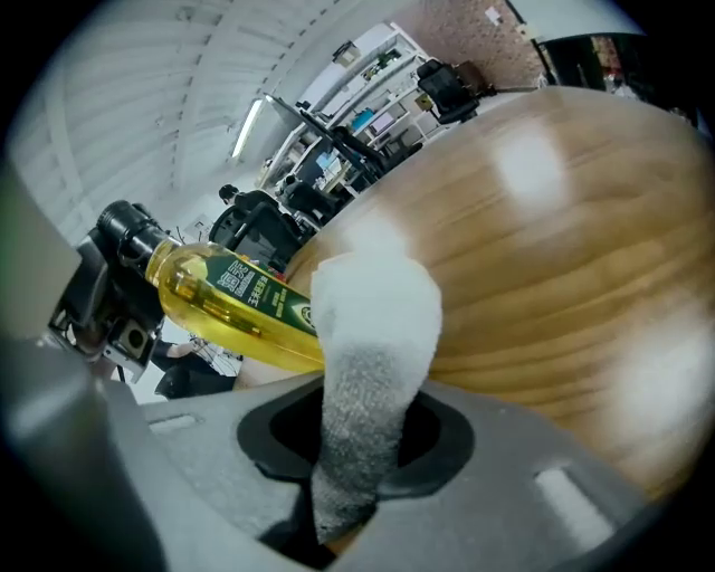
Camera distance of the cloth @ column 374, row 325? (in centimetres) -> Somewhere near 6.5 cm.
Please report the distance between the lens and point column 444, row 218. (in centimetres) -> Somewhere near 15.0 cm.
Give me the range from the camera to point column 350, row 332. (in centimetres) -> 6.6 cm, roughly.
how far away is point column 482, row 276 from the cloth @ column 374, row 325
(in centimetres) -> Around 8.3 cm.
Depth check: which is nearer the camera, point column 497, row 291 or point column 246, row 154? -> Point column 497, row 291 is the nearer one.
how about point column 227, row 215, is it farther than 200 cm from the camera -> No.
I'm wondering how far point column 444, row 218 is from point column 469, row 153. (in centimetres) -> roughly 13.5 cm
